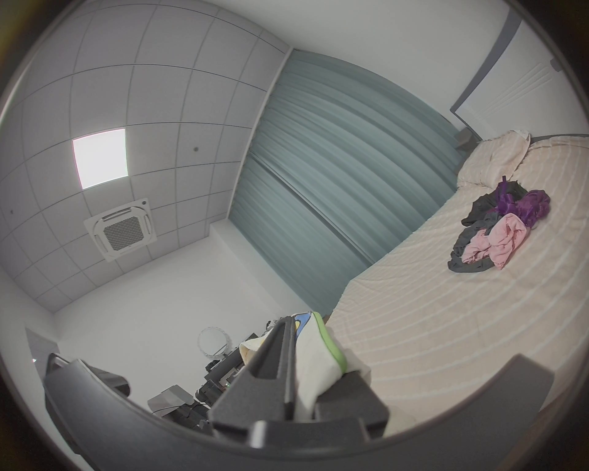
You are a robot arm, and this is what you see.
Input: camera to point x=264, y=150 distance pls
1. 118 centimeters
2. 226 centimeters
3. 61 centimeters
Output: 2.
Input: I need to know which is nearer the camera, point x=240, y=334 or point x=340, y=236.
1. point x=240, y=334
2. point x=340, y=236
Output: 2.
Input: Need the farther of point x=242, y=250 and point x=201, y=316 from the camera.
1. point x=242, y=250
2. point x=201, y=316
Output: 1.
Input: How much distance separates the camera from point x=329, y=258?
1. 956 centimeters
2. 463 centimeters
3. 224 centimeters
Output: 3.
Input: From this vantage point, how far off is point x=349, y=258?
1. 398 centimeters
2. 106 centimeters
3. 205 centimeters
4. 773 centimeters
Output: 3.
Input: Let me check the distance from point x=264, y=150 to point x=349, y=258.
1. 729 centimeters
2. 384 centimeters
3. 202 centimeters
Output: 3.
